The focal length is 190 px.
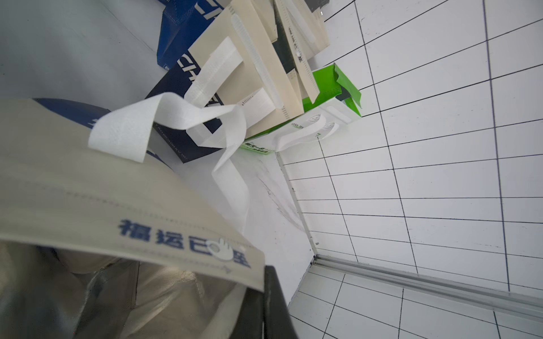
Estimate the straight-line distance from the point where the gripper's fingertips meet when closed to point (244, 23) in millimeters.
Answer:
200

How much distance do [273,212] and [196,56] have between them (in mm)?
435

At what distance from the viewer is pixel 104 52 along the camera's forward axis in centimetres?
31.4

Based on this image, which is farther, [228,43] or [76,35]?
[76,35]

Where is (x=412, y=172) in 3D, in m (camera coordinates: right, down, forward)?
(0.347, 0.007, 0.441)

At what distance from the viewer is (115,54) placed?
325mm

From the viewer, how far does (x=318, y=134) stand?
373 mm

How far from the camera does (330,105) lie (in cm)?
31.6

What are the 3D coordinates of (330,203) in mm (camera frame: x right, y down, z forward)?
(214, 102, 610)

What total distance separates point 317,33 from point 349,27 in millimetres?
144

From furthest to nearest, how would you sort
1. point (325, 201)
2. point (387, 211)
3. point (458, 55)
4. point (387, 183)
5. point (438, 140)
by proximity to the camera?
point (325, 201) → point (387, 211) → point (387, 183) → point (438, 140) → point (458, 55)

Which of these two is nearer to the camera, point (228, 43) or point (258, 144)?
point (228, 43)

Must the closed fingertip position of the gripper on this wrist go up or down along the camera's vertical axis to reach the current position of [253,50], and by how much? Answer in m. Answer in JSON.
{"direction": "up", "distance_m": 0.161}

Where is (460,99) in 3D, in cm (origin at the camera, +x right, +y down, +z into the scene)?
(36.2, -12.0, 34.7)

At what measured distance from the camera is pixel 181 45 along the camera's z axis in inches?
12.66

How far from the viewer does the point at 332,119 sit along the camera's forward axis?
352 millimetres

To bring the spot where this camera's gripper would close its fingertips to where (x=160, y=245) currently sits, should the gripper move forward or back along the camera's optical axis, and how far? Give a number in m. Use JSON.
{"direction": "back", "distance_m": 0.026}

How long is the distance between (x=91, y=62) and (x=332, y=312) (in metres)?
0.79

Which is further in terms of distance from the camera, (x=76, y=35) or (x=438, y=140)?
(x=438, y=140)

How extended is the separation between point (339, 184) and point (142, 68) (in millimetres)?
545

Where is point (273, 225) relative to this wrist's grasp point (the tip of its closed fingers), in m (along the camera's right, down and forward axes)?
(0.027, 0.102, 0.464)

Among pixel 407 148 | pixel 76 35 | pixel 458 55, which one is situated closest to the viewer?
pixel 76 35

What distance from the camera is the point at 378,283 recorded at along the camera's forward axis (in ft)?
1.92

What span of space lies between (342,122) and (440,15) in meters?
0.22

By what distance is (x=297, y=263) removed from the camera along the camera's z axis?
24.40 inches

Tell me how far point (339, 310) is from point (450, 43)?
2.129ft

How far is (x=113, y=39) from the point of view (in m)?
0.33
